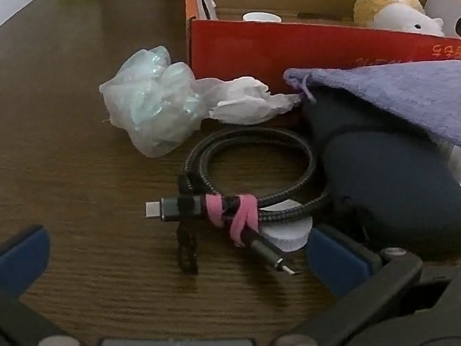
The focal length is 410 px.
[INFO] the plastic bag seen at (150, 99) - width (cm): 5.9
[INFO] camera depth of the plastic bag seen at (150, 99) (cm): 22.8
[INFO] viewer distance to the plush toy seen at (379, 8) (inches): 15.0
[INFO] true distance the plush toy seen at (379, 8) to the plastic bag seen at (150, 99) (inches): 11.7
